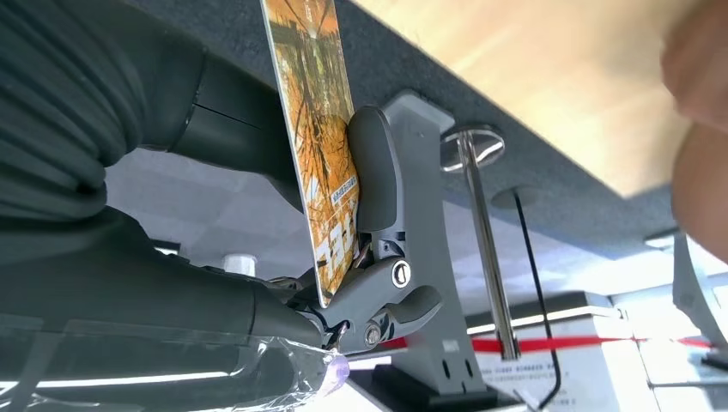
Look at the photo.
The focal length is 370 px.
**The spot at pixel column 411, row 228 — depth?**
Estimated at 1.18 m.

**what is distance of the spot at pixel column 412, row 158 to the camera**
Close to 1.31 m.

